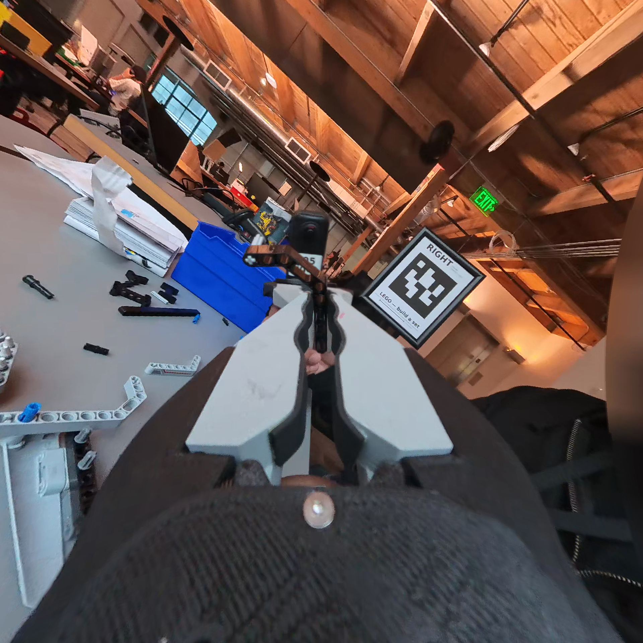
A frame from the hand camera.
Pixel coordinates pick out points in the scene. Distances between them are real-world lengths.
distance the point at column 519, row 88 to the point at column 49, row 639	163.1in.
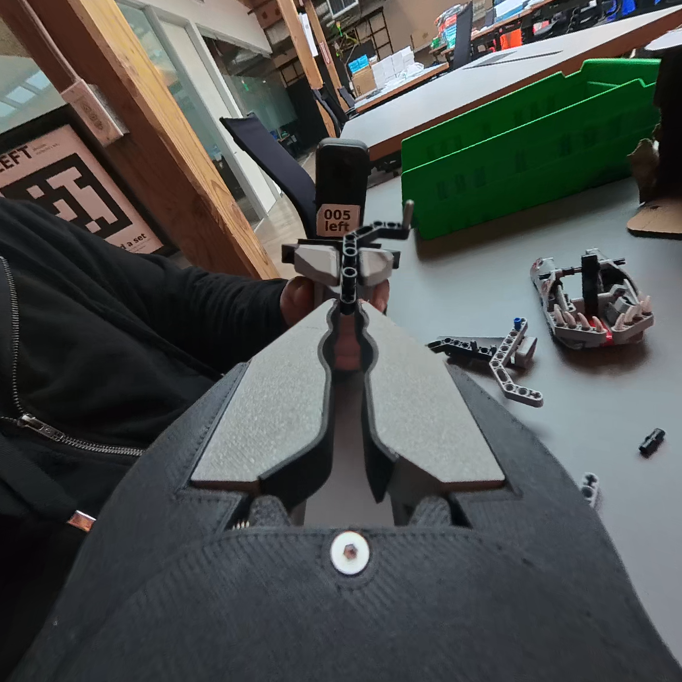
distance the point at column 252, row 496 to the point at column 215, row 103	213.9in.
